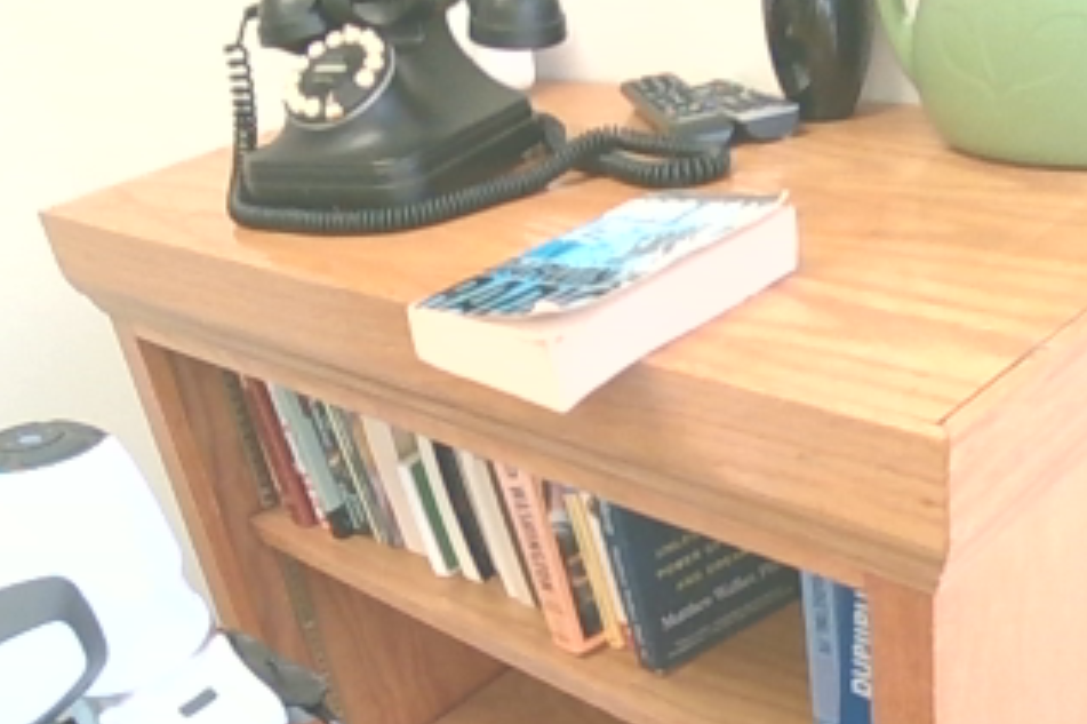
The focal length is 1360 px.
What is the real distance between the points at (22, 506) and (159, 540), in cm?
7.1
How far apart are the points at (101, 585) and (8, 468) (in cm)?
7.0
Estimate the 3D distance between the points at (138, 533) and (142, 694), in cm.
8.7
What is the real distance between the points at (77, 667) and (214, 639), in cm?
9.1
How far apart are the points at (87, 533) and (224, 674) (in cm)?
11.0
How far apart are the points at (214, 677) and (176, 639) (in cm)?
3.0
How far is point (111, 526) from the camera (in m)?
0.66
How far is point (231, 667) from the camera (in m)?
0.72
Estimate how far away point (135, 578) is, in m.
0.67
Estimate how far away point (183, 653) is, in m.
0.70
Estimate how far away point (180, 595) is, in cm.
70.3
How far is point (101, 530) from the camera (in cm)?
65.5
